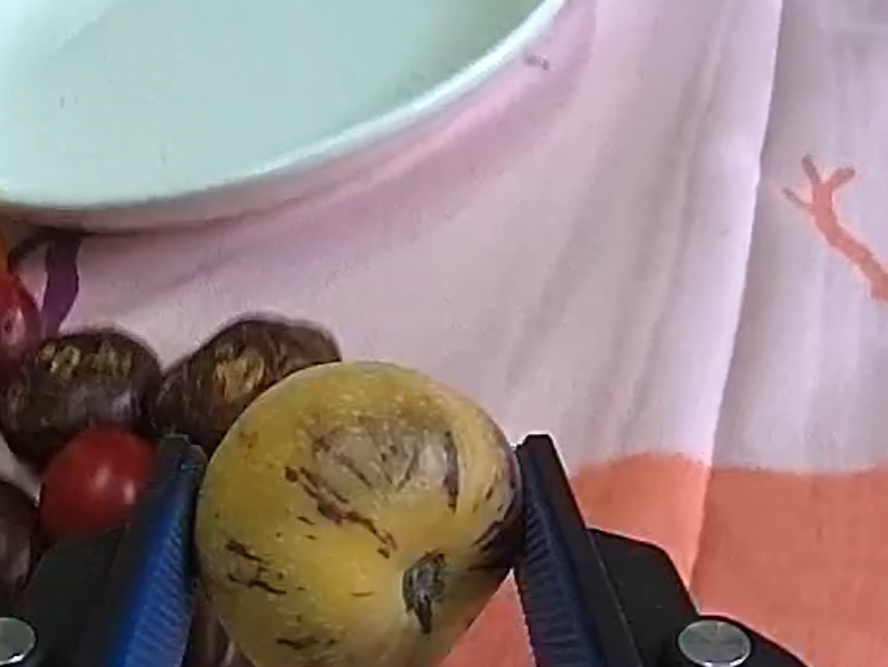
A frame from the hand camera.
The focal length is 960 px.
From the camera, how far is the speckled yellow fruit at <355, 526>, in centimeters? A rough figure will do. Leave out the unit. 10
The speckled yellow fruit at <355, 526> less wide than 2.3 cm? no
